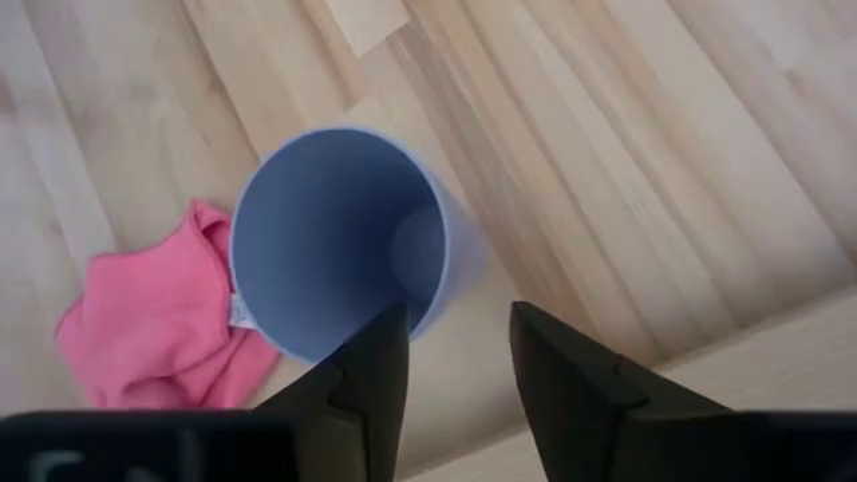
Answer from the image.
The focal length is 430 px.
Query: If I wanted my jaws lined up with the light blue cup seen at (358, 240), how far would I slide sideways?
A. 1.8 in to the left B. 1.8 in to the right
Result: A
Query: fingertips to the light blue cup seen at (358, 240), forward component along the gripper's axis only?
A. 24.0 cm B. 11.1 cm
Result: B
